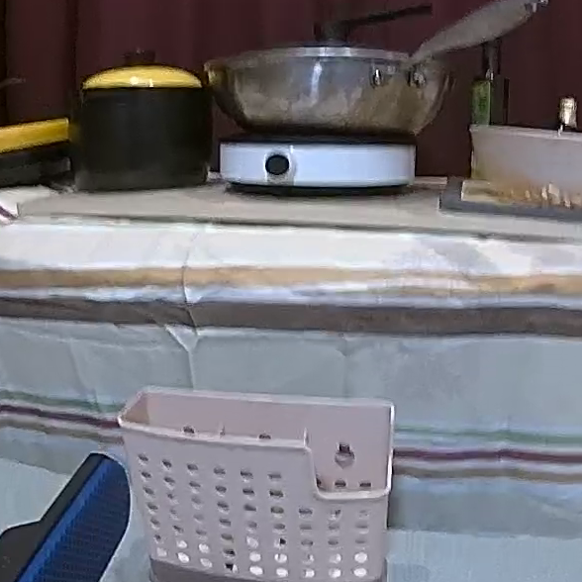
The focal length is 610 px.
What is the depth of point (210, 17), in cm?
105.4
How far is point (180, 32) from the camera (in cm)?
106.0
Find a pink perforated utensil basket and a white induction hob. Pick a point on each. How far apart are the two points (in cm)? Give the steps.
Pink perforated utensil basket: pixel (259, 496), depth ≈ 38.2 cm
White induction hob: pixel (265, 165), depth ≈ 66.2 cm
Offset across the image ≈ 28.0 cm
Depth offset = 66.2 - 38.2 = 28.0 cm
Total distance = sqrt(offset across the image^2 + depth offset^2) = sqrt(28.0^2 + 28.0^2) = 39.6 cm
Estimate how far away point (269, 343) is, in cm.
58.2
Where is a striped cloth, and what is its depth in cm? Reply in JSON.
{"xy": [7, 331], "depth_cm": 63.9}
